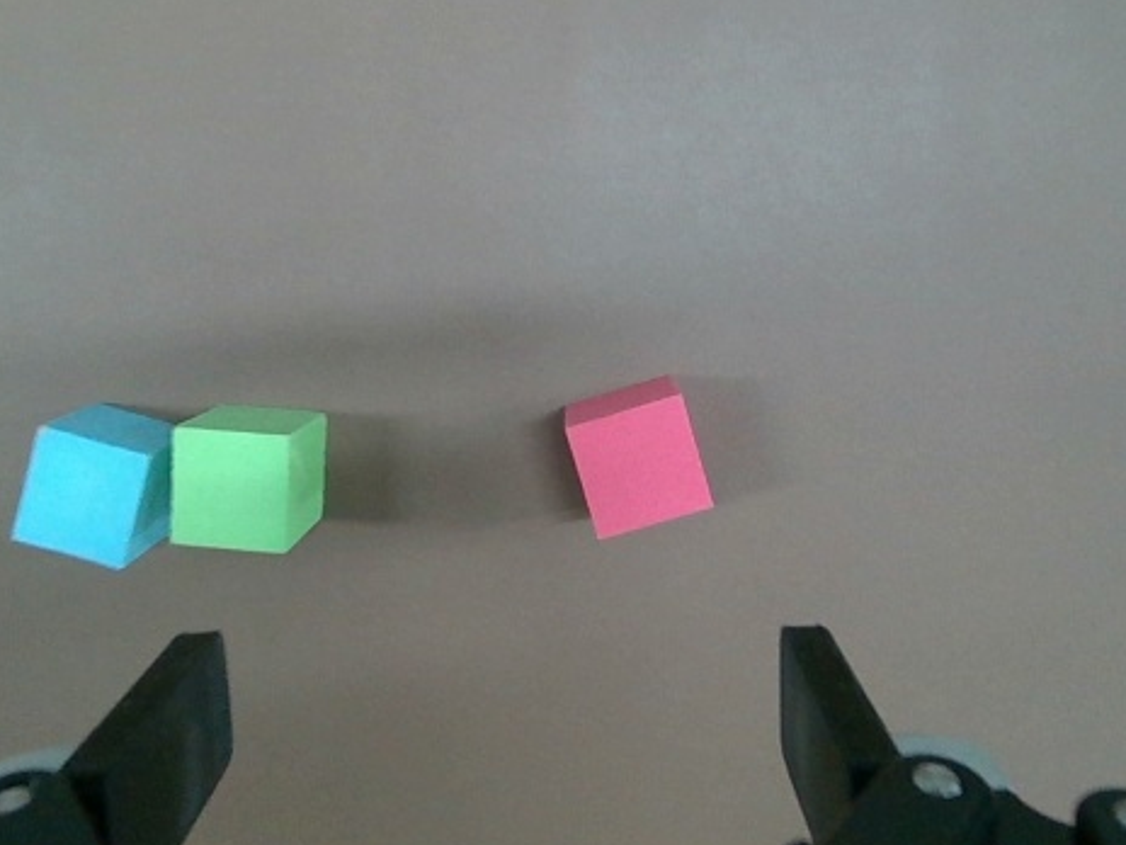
How wide does the light blue cube measure (meters)? A rough figure will do.
~0.07 m
Work out how far the red block is from the camera's viewpoint. [meters] A rough figure will do.
~0.46 m
Distance between the red block at pixel column 639, row 457 and the light blue cube at pixel column 98, row 486 please
[meters] A rough figure will do.
~0.27 m
